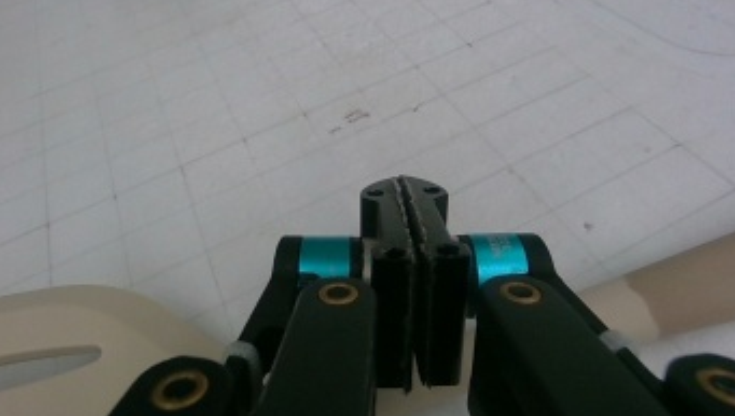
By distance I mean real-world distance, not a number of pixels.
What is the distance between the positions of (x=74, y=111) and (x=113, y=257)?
8.3cm

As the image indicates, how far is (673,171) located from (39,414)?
0.17m

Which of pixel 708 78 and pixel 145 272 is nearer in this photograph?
pixel 145 272

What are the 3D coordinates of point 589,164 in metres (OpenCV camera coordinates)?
(0.067, -0.013, 0.144)

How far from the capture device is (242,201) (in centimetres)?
15.1

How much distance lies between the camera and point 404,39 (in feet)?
0.62

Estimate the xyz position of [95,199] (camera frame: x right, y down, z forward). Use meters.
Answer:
(-0.094, -0.003, 0.159)

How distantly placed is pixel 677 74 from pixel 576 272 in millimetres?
90

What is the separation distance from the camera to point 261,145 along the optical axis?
0.540ft

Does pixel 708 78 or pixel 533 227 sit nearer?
pixel 533 227

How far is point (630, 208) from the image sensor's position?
0.440ft

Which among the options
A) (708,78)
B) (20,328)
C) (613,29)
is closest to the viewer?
(20,328)

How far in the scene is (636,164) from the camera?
142 millimetres

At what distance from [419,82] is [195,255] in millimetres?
100

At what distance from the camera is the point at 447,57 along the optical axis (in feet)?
0.59

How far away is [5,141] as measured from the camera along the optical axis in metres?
0.18

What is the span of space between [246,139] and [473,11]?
109 millimetres

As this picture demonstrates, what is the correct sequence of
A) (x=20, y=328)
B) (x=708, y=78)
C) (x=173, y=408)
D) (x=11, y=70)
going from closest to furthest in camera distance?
(x=173, y=408) < (x=20, y=328) < (x=708, y=78) < (x=11, y=70)

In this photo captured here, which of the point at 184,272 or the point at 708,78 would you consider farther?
the point at 708,78

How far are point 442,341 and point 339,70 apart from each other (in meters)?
0.14

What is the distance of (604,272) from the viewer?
12.4 cm

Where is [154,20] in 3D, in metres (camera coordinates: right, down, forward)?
(-0.104, -0.092, 0.223)

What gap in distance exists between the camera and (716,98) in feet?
0.51
